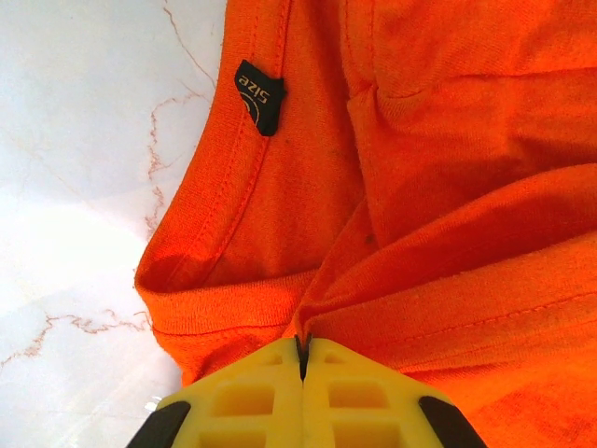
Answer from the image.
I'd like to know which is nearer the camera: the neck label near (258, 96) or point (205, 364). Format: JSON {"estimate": "neck label near (258, 96)"}
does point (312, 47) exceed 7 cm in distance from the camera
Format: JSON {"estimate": true}
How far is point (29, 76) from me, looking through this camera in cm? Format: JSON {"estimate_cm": 13.9}
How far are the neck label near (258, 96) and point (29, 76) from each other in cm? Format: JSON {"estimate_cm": 9.4}
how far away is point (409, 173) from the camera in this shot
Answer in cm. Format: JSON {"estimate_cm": 11.4}
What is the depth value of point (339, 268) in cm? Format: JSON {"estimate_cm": 12.1}
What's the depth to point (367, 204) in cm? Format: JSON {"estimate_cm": 12.1}
